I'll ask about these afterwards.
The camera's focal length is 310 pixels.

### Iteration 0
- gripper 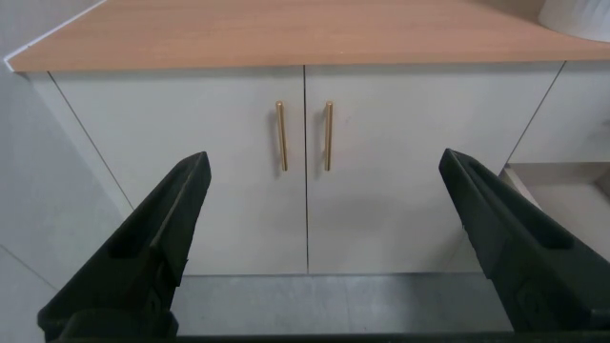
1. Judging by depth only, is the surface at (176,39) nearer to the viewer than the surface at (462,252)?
yes
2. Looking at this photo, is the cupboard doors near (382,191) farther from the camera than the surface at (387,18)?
yes
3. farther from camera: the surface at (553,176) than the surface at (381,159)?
yes

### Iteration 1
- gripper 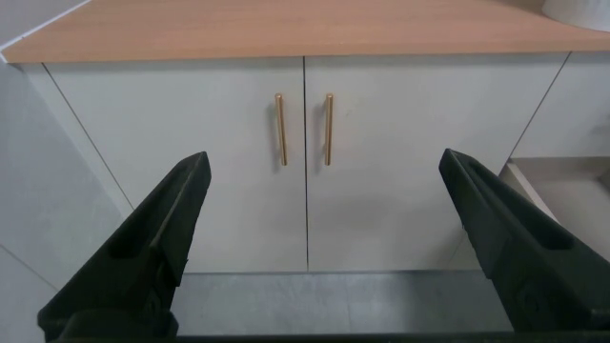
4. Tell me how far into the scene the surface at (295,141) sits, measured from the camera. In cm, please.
56
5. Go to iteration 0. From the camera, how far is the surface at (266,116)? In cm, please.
52

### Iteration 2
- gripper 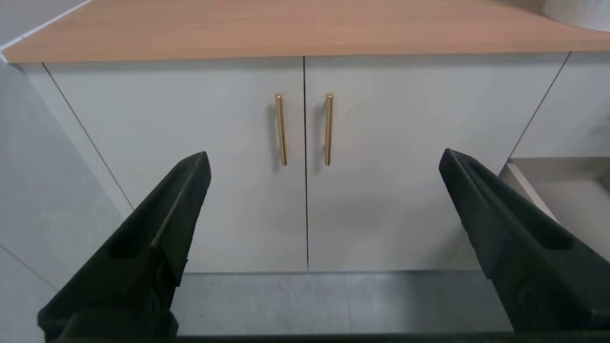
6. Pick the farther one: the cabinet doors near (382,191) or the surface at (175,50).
cabinet doors near (382,191)
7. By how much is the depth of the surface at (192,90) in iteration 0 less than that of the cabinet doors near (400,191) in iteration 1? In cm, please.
18
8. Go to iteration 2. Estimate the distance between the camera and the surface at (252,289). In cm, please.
97
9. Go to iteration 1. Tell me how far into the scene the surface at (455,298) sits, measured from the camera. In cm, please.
95
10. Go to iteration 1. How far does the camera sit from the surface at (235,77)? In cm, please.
47
